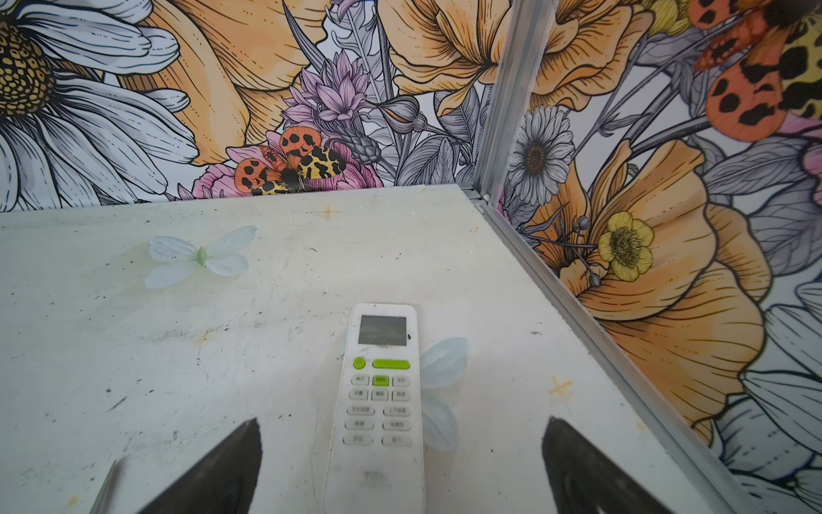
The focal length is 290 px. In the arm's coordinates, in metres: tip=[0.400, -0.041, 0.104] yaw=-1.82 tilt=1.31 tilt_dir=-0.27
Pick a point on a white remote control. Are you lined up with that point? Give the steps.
White remote control: pixel (378, 401)
Spot straight below the gripper: (390, 508)
Gap right in the image: about -0.009 m
Gap up in the image: about 0.053 m
Image right, in the arm's axes = (cos(yaw), sin(yaw)) = (cos(-1.82), sin(-1.82)) = (-0.247, -0.969)
Image up, in the arm's axes = (-sin(yaw), cos(yaw)) = (0.969, -0.247)
Move = gap right * image right + gap up * image up = -0.009 * (-0.247, -0.969) + 0.053 * (0.969, -0.247) = (0.054, -0.004) m
Goal = tip + move = (0.400, -0.041) + (0.054, -0.004) = (0.454, -0.045) m
Length of the move = sqrt(0.054^2 + (-0.004)^2) = 0.054 m
Lined up (within 0.02 m)? 0.054 >= 0.02, so no
